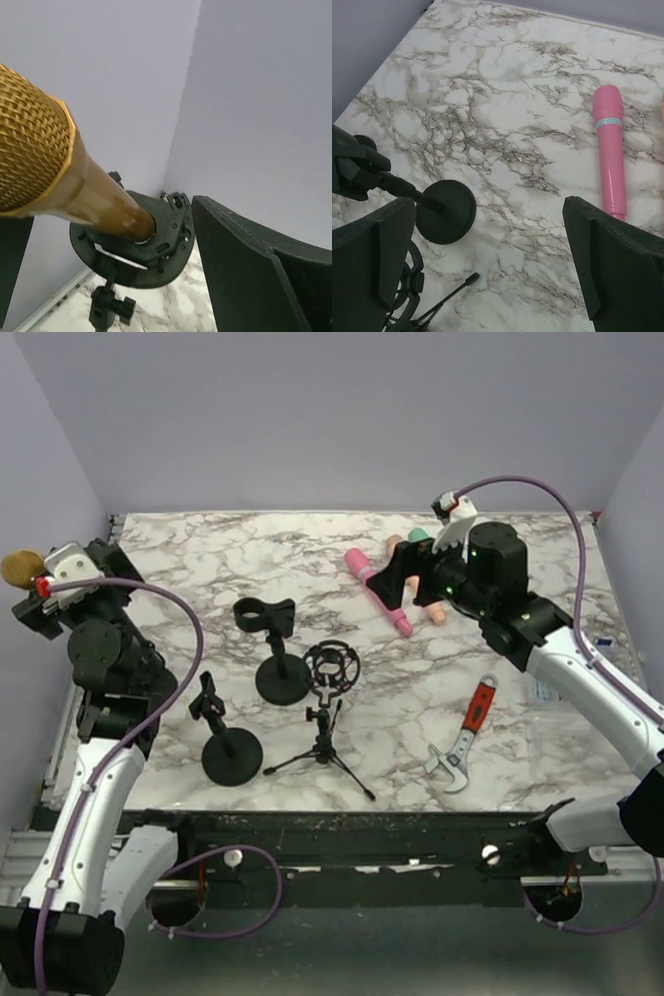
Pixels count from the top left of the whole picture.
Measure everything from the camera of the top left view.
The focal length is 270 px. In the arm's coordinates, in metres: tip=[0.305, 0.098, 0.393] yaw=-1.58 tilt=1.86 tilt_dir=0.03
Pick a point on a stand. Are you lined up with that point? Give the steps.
Stand: at (106, 307)
Going straight down, the gripper lands at: (114, 208)
Gap right in the picture ≈ 0.005 m (measured in the arm's xy plane; from this camera angle, the point appears left of the landing spot)
Gap up in the picture ≈ -0.001 m
Picture right, in the arm's axes = (cos(yaw), sin(yaw)) = (cos(-1.58), sin(-1.58)) = (-0.009, -1.000)
Picture up, in the arm's axes = (-sin(yaw), cos(yaw)) = (1.000, -0.009)
Move = gap right × picture right + gap up × picture up = 0.005 × (-0.009, -1.000) + (-0.001) × (1.000, -0.009) = (-0.001, -0.005) m
Goal = tip + move = (0.305, 0.098) + (-0.001, -0.005) = (0.304, 0.093) m
Distance to move = √((-0.001)² + (-0.005)²) = 0.005 m
Lined up (within 0.02 m)? 0.005 < 0.02, so yes
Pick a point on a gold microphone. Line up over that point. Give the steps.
Gold microphone: at (7, 138)
Going straight down, the gripper lands at: (114, 208)
Gap right in the picture ≈ -0.033 m
Gap up in the picture ≈ -0.050 m (measured in the arm's xy plane; from this camera angle, the point appears above the landing spot)
Picture right, in the arm's axes = (cos(yaw), sin(yaw)) = (cos(-1.58), sin(-1.58)) = (-0.009, -1.000)
Picture up, in the arm's axes = (-sin(yaw), cos(yaw)) = (1.000, -0.009)
Move = gap right × picture right + gap up × picture up = -0.033 × (-0.009, -1.000) + (-0.050) × (1.000, -0.009) = (-0.050, 0.033) m
Goal = tip + move = (0.305, 0.098) + (-0.050, 0.033) = (0.255, 0.131) m
Distance to move = √((-0.050)² + 0.033²) = 0.060 m
Lined up to begin with (within 0.02 m)? 0.060 ≥ 0.02, so no
